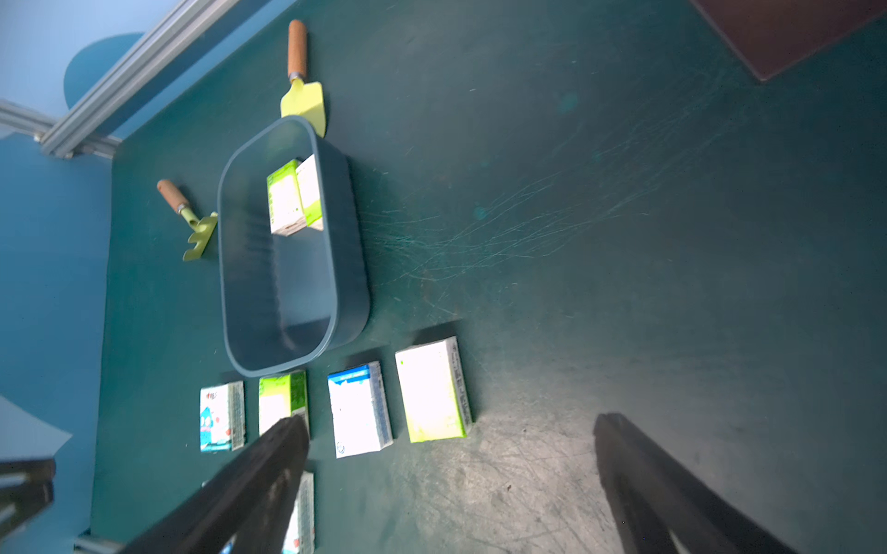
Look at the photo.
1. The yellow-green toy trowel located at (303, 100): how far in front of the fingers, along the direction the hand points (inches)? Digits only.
15.4
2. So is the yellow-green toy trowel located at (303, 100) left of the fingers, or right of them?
left
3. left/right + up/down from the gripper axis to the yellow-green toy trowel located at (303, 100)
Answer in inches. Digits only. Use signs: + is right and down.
-7.4, -3.3
